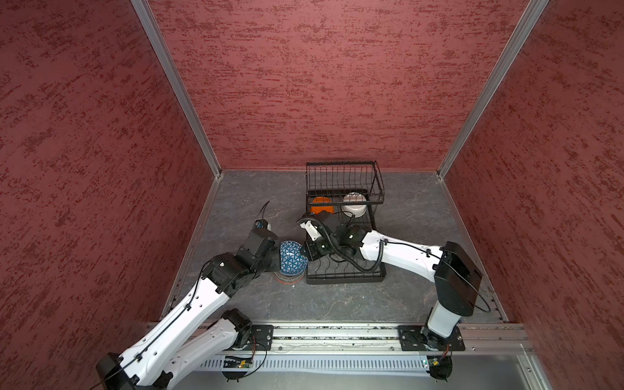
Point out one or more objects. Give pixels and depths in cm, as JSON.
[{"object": "perforated cable duct", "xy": [417, 362], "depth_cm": 71.7}, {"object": "aluminium mounting rail", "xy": [288, 338], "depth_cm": 76.3}]
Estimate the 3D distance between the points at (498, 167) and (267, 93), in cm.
93.9
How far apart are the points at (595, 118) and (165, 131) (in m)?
1.278
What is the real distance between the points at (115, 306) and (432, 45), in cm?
126.6
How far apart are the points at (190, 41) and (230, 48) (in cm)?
13.2
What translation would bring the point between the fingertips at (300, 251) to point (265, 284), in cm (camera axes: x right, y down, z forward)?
-13.6, 13.4, 5.4
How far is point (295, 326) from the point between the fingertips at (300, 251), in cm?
24.6
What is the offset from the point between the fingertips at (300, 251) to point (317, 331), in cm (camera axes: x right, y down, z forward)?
5.6, 25.2, -4.1
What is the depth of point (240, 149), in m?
1.174
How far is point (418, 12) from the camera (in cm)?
73.9
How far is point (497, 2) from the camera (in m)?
0.726
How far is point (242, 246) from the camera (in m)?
0.555
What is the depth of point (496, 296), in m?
0.892
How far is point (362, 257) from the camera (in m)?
0.603
